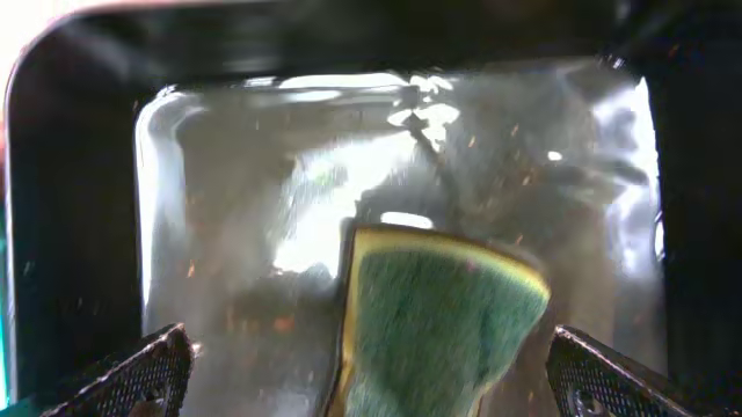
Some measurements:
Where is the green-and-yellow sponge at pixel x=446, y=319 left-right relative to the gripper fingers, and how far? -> right by 23 millimetres
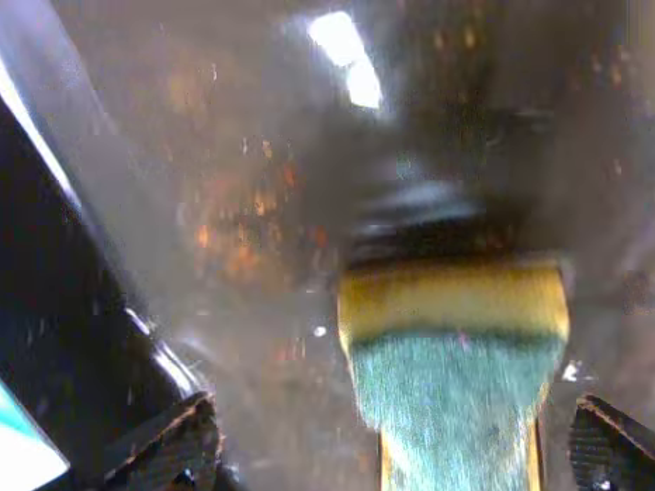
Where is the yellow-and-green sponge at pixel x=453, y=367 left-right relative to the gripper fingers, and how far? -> right by 14 millimetres
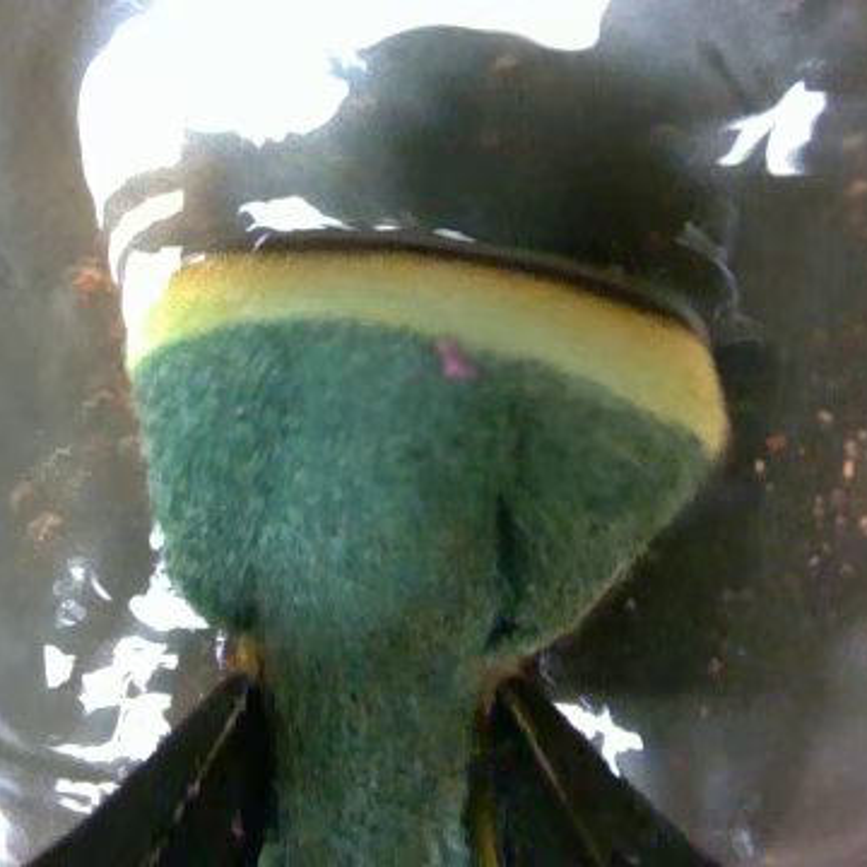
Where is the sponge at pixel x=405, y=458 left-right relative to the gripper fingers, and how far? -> right by 4 millimetres
